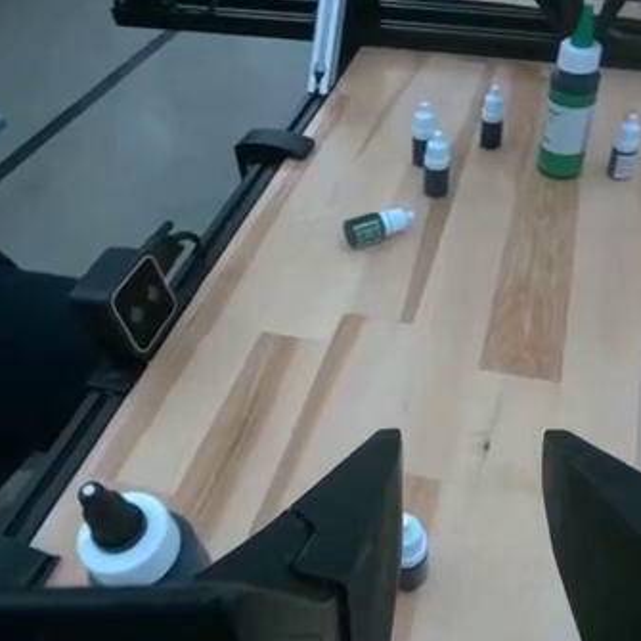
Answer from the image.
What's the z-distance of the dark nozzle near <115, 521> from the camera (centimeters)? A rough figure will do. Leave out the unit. 18
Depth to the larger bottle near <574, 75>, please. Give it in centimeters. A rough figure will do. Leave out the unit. 42
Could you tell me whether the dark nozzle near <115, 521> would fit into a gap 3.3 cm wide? Yes
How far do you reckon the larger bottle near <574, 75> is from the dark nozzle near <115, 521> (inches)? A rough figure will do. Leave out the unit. 15
